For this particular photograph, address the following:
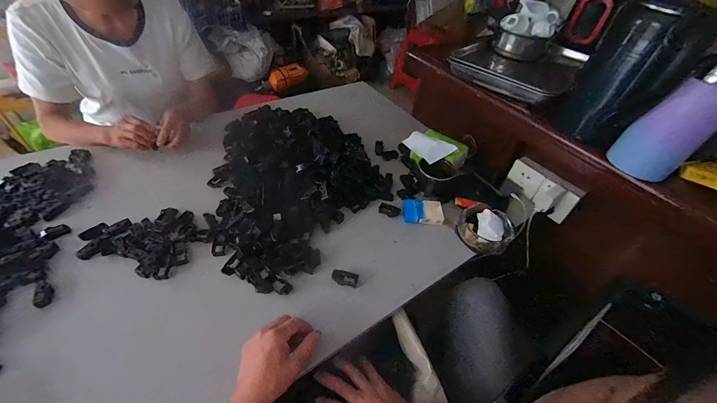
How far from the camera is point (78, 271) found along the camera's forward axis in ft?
1.749

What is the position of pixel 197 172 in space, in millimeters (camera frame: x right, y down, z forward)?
(-389, -69, 726)

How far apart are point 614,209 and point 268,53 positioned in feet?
5.809

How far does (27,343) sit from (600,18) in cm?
138.8

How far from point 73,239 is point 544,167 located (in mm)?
1025

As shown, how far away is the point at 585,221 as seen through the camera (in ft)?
2.364

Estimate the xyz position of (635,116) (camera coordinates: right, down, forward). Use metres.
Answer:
(0.504, -0.154, 0.548)

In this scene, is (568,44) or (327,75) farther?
(327,75)

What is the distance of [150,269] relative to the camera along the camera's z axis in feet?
1.777

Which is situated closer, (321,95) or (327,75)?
(321,95)

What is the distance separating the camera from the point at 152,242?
57.7 cm

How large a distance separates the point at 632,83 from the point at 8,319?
1084 mm

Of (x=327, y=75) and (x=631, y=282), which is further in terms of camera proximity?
(x=327, y=75)

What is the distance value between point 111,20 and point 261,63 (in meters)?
1.019

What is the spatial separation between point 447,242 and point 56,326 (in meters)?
0.705

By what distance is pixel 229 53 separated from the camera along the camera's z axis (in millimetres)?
1619

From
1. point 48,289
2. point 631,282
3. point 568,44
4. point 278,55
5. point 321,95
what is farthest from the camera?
point 278,55

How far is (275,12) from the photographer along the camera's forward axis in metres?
1.794

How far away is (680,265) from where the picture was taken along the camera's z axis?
1.948ft

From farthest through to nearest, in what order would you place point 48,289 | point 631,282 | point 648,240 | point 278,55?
point 278,55
point 631,282
point 648,240
point 48,289

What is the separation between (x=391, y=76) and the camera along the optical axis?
2260 millimetres

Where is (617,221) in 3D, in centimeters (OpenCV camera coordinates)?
(56.5, 4.4, 65.8)

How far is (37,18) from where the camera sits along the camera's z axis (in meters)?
0.688
